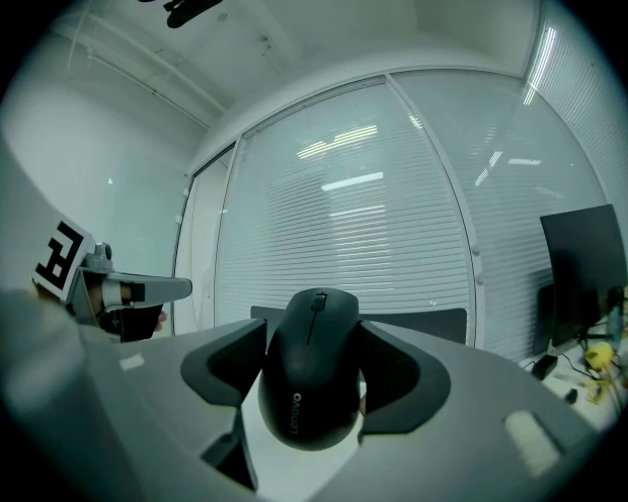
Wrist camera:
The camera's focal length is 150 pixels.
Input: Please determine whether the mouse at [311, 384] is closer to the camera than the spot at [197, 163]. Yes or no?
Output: yes
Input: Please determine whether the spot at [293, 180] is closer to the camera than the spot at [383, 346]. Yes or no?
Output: no
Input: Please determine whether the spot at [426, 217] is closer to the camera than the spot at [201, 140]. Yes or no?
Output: yes
